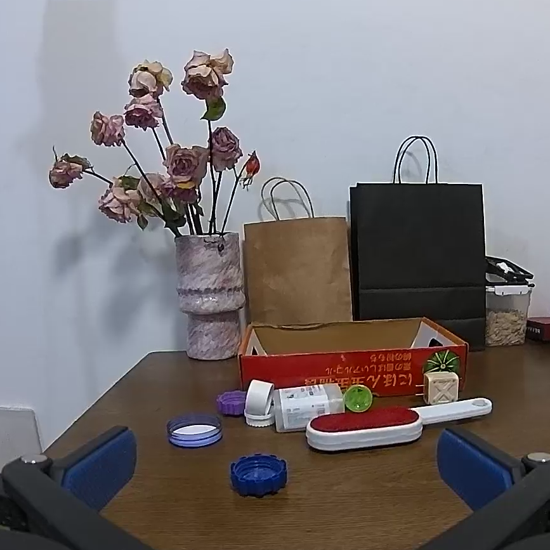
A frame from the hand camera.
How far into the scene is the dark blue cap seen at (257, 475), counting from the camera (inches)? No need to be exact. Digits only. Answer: 17
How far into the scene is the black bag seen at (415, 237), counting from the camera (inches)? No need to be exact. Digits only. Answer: 35
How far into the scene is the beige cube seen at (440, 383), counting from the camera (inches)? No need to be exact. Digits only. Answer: 24
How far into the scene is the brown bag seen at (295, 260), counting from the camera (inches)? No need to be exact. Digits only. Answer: 37
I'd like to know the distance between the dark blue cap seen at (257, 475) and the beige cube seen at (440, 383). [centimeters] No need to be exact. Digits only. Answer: 31
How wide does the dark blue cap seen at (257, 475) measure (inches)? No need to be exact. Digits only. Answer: 2
